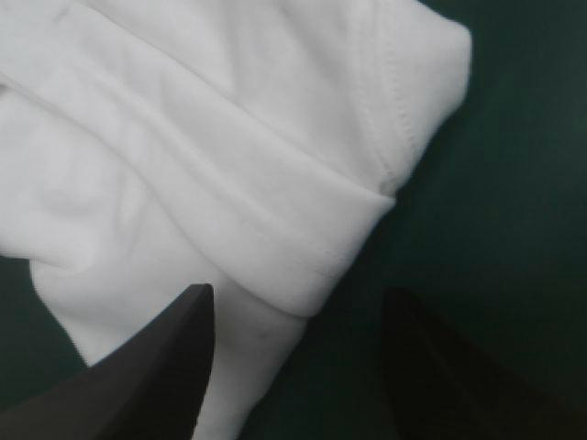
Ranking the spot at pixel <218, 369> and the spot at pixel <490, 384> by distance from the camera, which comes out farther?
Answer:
spot at pixel <218, 369>
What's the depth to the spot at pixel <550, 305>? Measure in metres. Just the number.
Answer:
0.11
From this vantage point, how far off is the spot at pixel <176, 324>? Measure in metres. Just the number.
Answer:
0.09
